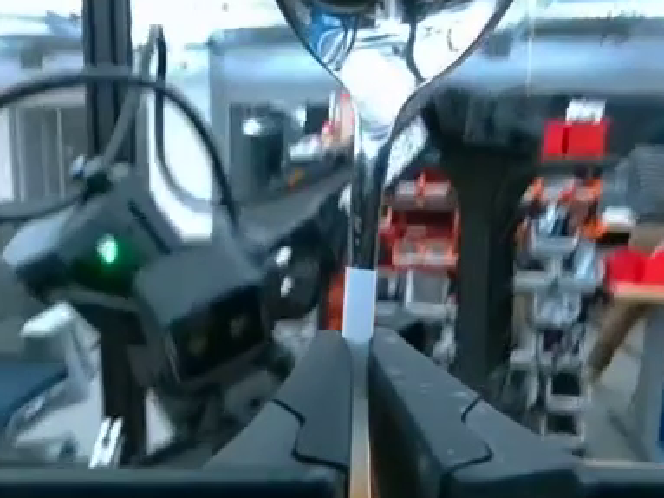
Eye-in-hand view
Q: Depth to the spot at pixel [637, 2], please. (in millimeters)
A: about 4240 millimeters
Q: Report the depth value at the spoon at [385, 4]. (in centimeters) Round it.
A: about 9 centimeters
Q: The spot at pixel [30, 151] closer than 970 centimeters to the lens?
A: yes
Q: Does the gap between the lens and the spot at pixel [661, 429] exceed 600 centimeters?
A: no
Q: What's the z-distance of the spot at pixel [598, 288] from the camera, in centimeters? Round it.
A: about 200 centimeters
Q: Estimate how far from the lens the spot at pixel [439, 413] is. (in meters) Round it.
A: about 0.07 meters
